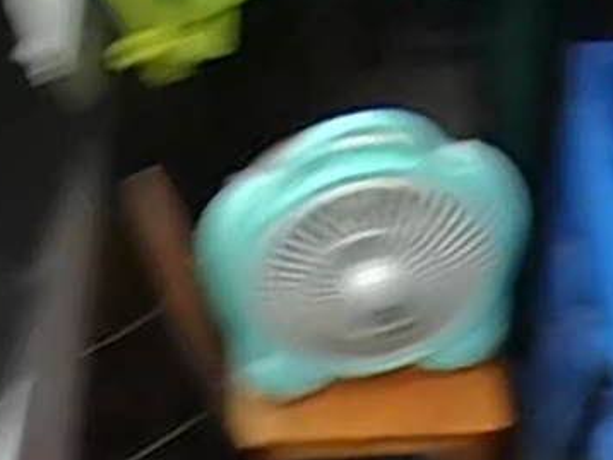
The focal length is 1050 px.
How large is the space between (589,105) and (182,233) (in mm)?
396

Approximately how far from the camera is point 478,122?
1.526 m

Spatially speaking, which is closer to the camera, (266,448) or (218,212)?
(218,212)

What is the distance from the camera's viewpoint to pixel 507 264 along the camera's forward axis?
825 mm

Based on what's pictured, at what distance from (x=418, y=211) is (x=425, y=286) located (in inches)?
2.56

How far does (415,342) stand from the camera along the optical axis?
836 mm

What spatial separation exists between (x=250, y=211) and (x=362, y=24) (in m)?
0.751

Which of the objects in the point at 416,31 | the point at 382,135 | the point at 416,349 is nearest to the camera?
the point at 382,135

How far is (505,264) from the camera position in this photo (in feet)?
2.694

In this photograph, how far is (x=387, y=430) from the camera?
87.1cm

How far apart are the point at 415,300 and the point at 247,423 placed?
0.180 meters

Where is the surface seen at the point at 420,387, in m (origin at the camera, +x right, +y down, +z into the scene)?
(0.094, 0.131, 0.868)

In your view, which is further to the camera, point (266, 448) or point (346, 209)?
point (266, 448)

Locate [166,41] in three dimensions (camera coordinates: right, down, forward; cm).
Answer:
(-10.7, -14.4, 81.7)

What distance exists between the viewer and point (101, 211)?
0.716 metres

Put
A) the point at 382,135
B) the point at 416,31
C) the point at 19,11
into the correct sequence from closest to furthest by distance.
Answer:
1. the point at 19,11
2. the point at 382,135
3. the point at 416,31

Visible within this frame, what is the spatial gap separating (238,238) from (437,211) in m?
0.151

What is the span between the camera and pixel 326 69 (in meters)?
1.512

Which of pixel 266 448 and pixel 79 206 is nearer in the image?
pixel 79 206

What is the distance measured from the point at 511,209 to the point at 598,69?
18.1 cm

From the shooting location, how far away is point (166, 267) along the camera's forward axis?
2.400ft

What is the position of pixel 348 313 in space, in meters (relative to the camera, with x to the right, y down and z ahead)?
(0.033, 0.065, 0.818)

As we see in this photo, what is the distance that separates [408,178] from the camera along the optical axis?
76.6 cm
